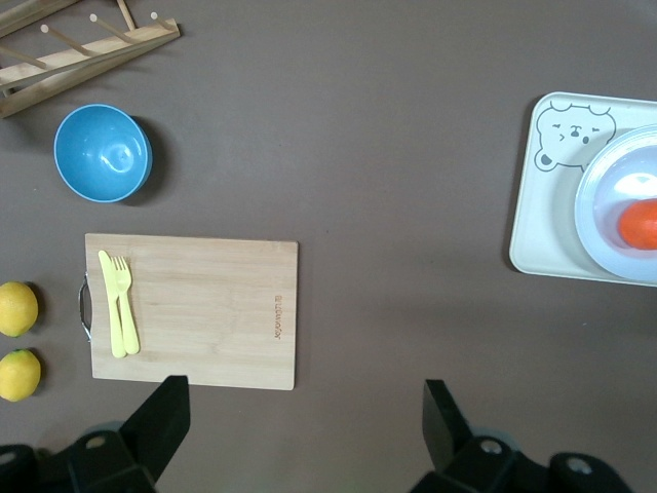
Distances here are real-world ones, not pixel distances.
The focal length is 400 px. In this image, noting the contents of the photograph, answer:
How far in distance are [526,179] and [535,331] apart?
23.6cm

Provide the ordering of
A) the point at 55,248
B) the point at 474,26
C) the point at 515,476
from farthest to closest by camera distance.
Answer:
the point at 55,248, the point at 474,26, the point at 515,476

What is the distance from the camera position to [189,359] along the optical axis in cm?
63.1

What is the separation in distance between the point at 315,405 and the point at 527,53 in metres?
0.621

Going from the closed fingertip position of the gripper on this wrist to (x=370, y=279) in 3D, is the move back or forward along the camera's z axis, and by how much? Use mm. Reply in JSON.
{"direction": "forward", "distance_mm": 452}

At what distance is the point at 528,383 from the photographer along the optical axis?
63.0 cm

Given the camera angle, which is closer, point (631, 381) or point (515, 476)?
point (515, 476)

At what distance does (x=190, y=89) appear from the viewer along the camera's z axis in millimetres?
585

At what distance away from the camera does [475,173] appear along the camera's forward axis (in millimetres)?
591

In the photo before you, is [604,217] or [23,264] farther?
[23,264]

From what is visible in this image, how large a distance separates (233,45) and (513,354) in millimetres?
634

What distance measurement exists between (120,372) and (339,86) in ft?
1.849

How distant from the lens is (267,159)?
0.596m

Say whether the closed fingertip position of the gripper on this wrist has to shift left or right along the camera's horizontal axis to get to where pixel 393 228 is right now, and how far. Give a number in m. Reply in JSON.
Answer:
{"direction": "right", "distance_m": 0.104}

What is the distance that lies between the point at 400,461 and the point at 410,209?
416 mm

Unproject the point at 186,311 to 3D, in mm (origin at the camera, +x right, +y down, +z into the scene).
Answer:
(-227, 95, 620)

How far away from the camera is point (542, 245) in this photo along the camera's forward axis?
0.599 m

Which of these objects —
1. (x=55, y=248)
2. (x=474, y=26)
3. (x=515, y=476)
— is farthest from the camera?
(x=55, y=248)

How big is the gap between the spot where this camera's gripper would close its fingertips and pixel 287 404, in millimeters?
521

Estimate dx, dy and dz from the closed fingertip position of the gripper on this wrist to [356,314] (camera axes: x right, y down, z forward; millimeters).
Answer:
(49, 38, 459)

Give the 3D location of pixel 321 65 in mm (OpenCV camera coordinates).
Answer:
(-14, -270, 575)

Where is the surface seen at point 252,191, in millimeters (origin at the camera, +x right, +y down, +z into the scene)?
(-121, -90, 603)

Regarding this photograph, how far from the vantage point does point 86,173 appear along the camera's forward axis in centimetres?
57.7

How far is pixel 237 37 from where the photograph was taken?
57.3 cm

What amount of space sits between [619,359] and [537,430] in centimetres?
17.1

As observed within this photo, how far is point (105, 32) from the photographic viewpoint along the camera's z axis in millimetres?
578

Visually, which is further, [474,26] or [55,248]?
[55,248]
